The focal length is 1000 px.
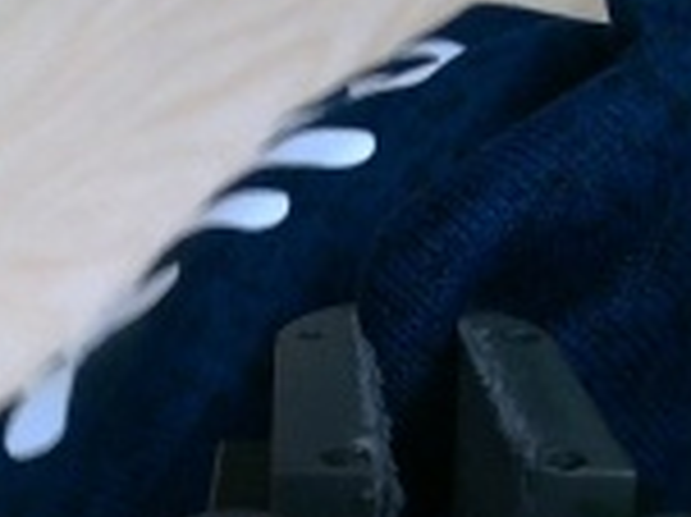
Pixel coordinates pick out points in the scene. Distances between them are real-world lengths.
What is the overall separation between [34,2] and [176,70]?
5.1cm

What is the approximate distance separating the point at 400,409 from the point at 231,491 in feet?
0.073

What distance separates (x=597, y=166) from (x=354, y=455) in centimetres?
5.1

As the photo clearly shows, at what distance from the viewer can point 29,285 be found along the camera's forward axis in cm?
23.3

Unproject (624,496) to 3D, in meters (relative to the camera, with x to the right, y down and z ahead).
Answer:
(0.021, 0.018, 0.073)

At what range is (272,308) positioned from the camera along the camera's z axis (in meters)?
0.126

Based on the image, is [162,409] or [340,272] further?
[340,272]

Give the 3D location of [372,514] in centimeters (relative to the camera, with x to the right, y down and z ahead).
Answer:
(0.2, 2.0, 7.7)

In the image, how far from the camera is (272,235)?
0.141 metres

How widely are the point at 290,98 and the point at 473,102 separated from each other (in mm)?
119

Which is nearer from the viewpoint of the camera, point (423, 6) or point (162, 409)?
point (162, 409)

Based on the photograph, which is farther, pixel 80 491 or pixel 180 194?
pixel 180 194

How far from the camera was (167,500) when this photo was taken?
4.26 inches

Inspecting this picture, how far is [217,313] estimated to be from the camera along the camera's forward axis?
0.402 ft

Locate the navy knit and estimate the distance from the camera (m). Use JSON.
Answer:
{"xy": [656, 212], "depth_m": 0.124}

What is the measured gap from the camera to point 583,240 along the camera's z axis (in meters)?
0.114

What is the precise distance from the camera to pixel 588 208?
11.3 centimetres

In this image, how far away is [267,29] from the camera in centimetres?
30.5
